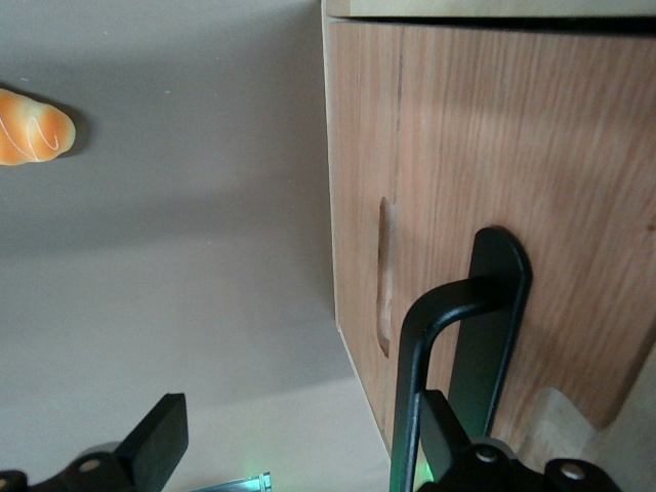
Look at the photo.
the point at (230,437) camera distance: 21.2 inches
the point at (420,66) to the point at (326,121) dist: 7.6 inches
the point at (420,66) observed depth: 6.8 inches
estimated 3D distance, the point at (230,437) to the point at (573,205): 21.5 inches
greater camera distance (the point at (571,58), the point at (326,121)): The point at (326,121)
